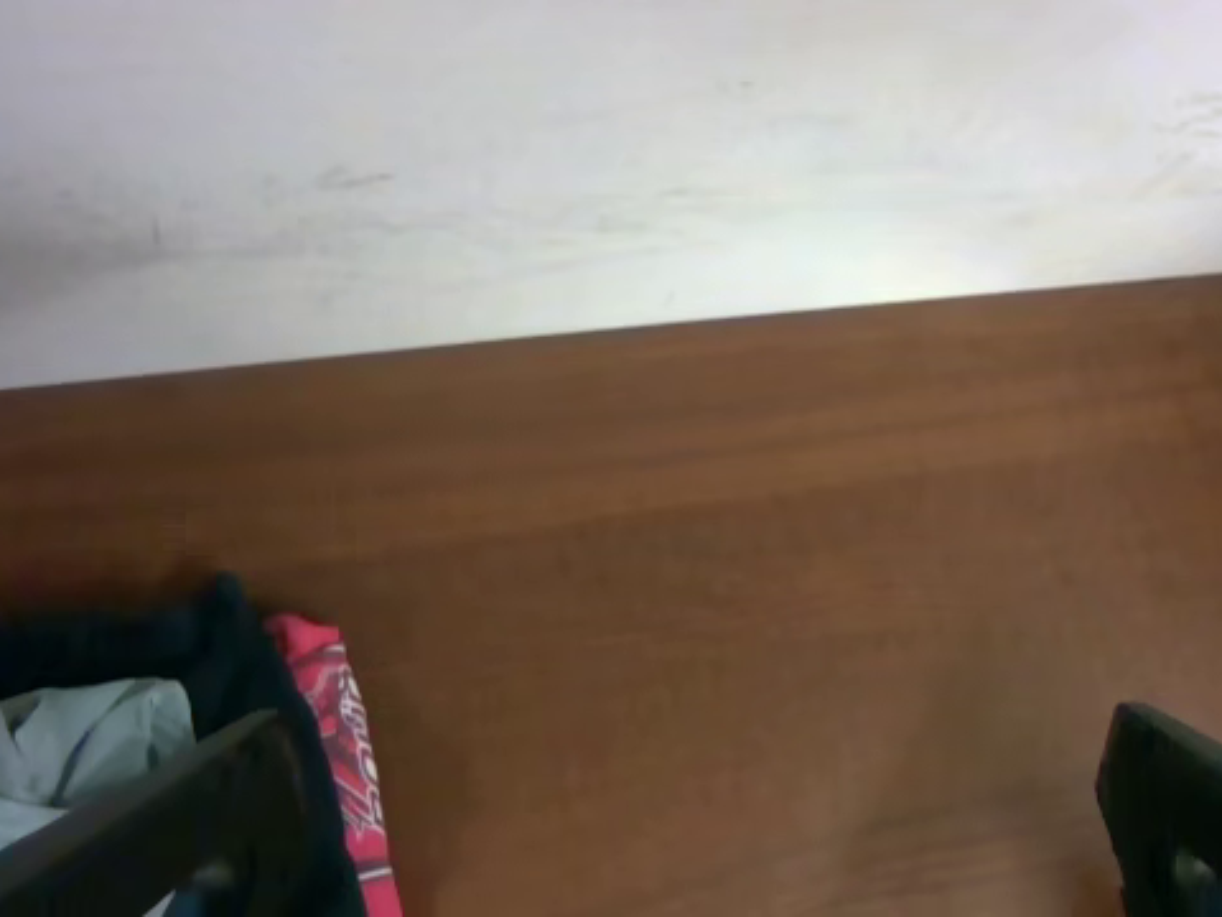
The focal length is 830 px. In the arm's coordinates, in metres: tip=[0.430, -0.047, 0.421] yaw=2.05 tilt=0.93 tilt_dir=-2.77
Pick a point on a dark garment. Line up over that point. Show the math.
Dark garment: at (199, 645)
Spot straight below the gripper: (591, 848)
Offset right in the picture: about -0.218 m
Offset up in the picture: about 0.092 m
Picture right, in the arm's axes = (cos(yaw), sin(yaw)) = (cos(2.05), sin(2.05)) = (-0.461, 0.887)
Picture up, in the arm's axes = (-sin(yaw), cos(yaw)) = (-0.887, -0.461)
Move = offset right * picture right + offset up * picture up = -0.218 * (-0.461, 0.887) + 0.092 * (-0.887, -0.461) = (0.019, -0.236) m
Goal = tip + move = (0.430, -0.047) + (0.019, -0.236) = (0.449, -0.283) m
Distance to move = sqrt(0.019^2 + (-0.236)^2) = 0.237 m
Already lined up (within 0.02 m)? 0.237 >= 0.02, so no
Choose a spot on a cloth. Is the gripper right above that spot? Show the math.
Cloth: at (311, 640)
Spot straight below the gripper: (591, 848)
Offset right in the picture: about -0.168 m
Offset up in the picture: about 0.103 m
Picture right, in the arm's axes = (cos(yaw), sin(yaw)) = (cos(2.05), sin(2.05)) = (-0.461, 0.887)
Picture up, in the arm's axes = (-sin(yaw), cos(yaw)) = (-0.887, -0.461)
Move = offset right * picture right + offset up * picture up = -0.168 * (-0.461, 0.887) + 0.103 * (-0.887, -0.461) = (-0.014, -0.196) m
Goal = tip + move = (0.430, -0.047) + (-0.014, -0.196) = (0.416, -0.243) m
Distance to move = sqrt((-0.014)^2 + (-0.196)^2) = 0.196 m
Lined up (within 0.02 m)? 0.196 >= 0.02, so no
